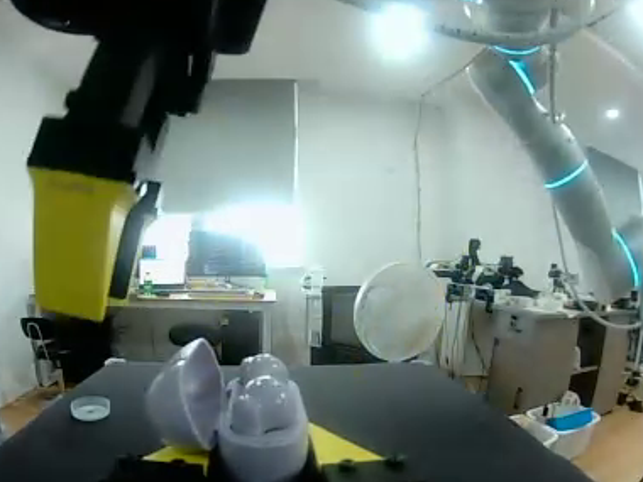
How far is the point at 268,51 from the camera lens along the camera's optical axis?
2.50 metres

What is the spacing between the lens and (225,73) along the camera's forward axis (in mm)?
2773

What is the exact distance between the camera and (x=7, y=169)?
1642mm

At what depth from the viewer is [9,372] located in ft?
4.95

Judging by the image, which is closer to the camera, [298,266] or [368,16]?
[368,16]

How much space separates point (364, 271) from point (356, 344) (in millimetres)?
1551

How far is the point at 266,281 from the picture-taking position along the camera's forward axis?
2520mm

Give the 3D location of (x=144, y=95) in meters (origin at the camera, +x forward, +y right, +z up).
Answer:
(0.076, -0.042, 0.038)

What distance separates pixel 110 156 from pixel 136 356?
282.0 centimetres

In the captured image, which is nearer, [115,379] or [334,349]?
[115,379]

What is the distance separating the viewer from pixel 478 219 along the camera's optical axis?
303.8 cm

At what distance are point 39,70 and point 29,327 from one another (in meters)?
1.96

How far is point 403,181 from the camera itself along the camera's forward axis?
305.5 cm

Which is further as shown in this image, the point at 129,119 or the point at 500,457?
the point at 500,457

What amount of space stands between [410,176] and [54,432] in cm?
309.6

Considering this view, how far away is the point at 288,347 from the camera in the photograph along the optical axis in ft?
8.50

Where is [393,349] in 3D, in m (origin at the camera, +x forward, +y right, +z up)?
(1.133, 0.247, -0.351)

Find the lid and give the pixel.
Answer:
(186, 389)
